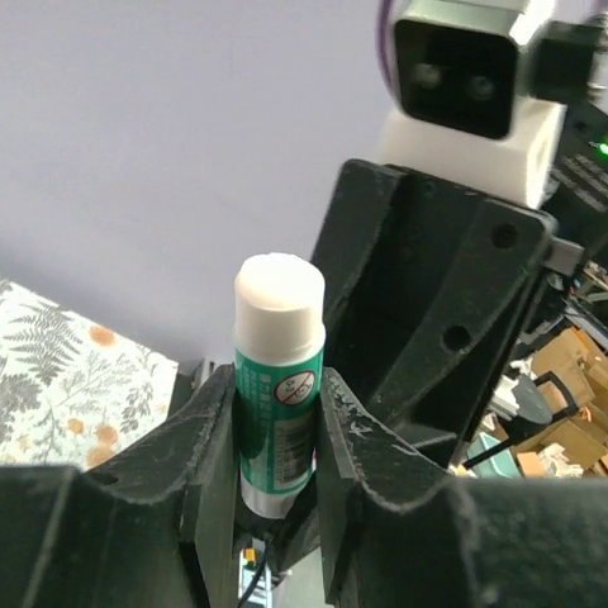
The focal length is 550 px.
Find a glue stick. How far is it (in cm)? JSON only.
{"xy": [280, 335], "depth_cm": 10.5}
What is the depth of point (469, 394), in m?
0.180
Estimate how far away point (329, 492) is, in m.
0.092
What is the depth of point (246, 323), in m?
0.106
